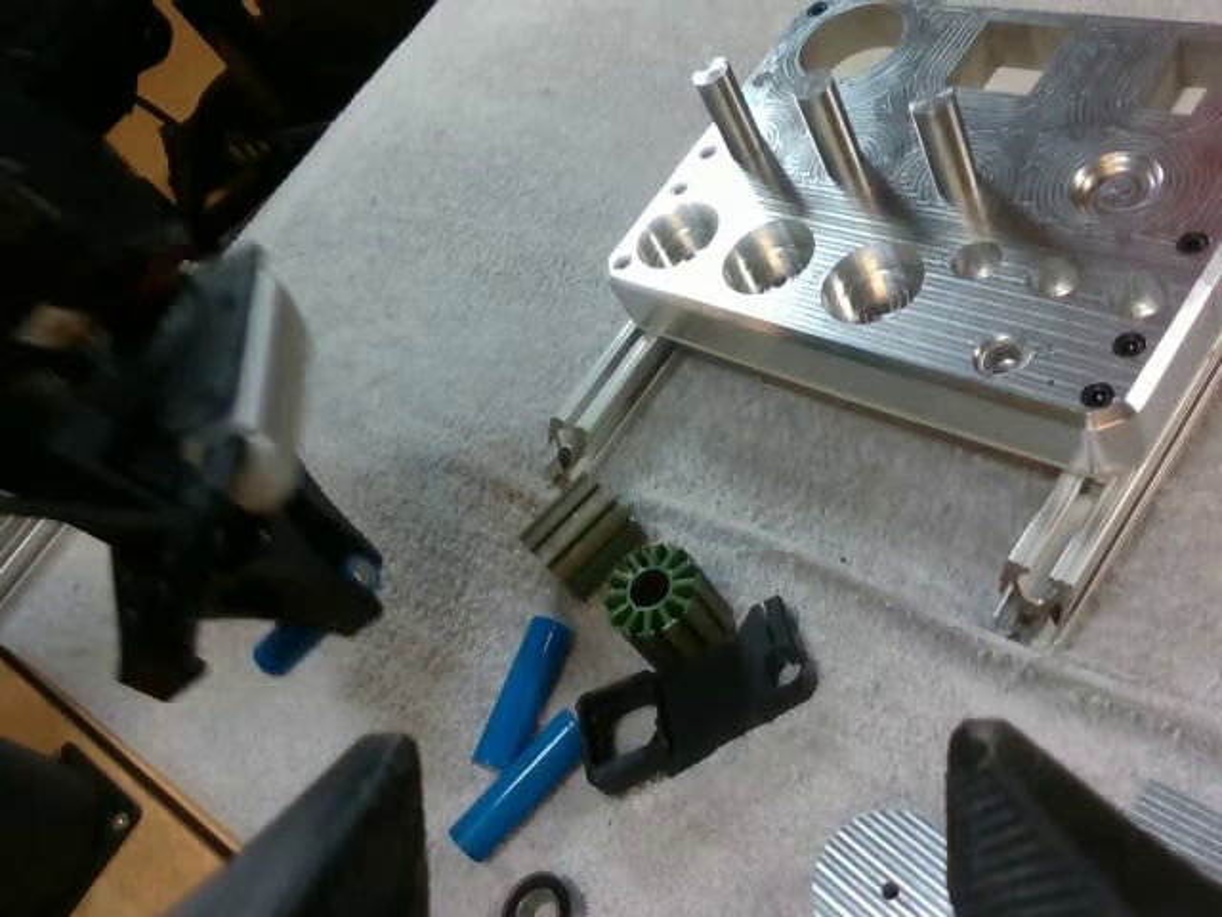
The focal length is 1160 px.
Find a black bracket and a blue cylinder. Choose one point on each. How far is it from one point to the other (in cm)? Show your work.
Black bracket: at (736, 688), depth ≈ 43.4 cm
Blue cylinder: at (548, 759), depth ≈ 45.1 cm
Difference in the image plane ≈ 7.7 cm
Depth difference = 45.1 - 43.4 = 1.7 cm
Straight-line distance = √(difference in the image plane² + depth difference²) = √(7.7² + 1.7²) = 7.9 cm
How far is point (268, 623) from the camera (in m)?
0.58
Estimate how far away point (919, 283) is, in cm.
44.7
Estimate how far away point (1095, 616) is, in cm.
40.4
